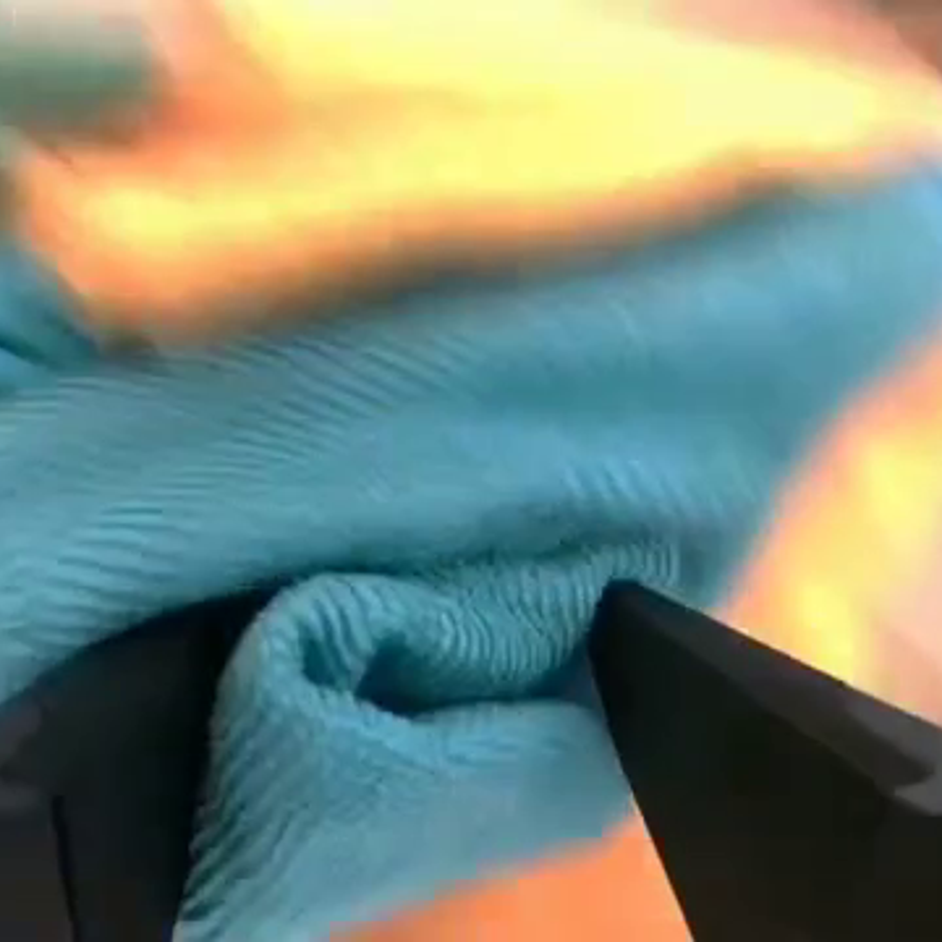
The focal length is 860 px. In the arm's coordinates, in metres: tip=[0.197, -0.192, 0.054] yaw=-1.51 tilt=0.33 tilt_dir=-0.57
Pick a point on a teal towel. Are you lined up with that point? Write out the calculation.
Teal towel: pixel (378, 419)
Where the gripper would land: (434, 617)
Gap right in the image ≈ -0.007 m
Gap up in the image ≈ 0.026 m
Image right, in the arm's axes = (cos(yaw), sin(yaw)) = (cos(-1.51), sin(-1.51)) = (0.061, -0.998)
Image up, in the arm's axes = (-sin(yaw), cos(yaw)) = (0.998, 0.061)
Move = gap right × image right + gap up × image up = -0.007 × (0.061, -0.998) + 0.026 × (0.998, 0.061) = (0.026, 0.009) m
Target = tip + move = (0.197, -0.192) + (0.026, 0.009) = (0.223, -0.183) m
Distance to move = √(0.026² + 0.009²) = 0.028 m
Lined up (within 0.02 m)? 0.028 ≥ 0.02, so no
